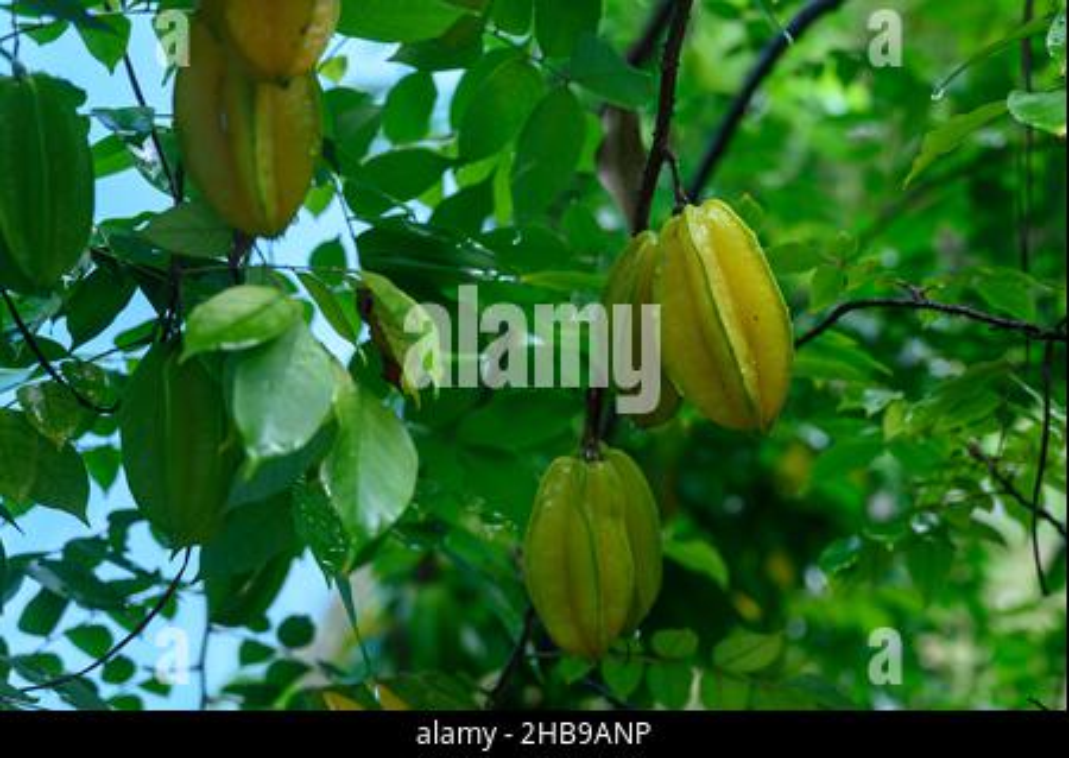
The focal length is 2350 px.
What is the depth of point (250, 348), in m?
0.838
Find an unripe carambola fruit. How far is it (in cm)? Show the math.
Location: (723, 319)
Opposite edges: (697, 207), (749, 428)
Apparent size = sqrt((749 - 697)^2 + (428 - 207)^2) = 227 px
Actual size: about 9.7 cm
Depth = focal length * actual size / apparent size = 2350 * 9.7 / 227 = 100.4 cm
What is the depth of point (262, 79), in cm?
93.8
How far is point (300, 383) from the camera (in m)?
0.834
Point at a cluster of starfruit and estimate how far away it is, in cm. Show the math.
Location: (701, 371)
Opposite edges: (559, 642), (744, 224)
Apparent size = sqrt((744 - 559)^2 + (642 - 224)^2) = 457 px
Actual size: about 19.9 cm
Depth = focal length * actual size / apparent size = 2350 * 19.9 / 457 = 102.3 cm
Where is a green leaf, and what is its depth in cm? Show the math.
Location: (369, 466)
Opposite edges: (364, 390), (371, 540)
Apparent size = sqrt((371 - 364)^2 + (540 - 390)^2) = 150 px
Actual size: about 5.4 cm
Depth = focal length * actual size / apparent size = 2350 * 5.4 / 150 = 84.6 cm
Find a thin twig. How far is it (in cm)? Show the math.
Location: (1041, 462)
Opposite edges: (1041, 590), (1048, 343)
Apparent size = sqrt((1048 - 1041)^2 + (590 - 343)^2) = 247 px
Actual size: about 13.2 cm
Depth = focal length * actual size / apparent size = 2350 * 13.2 / 247 = 125.6 cm
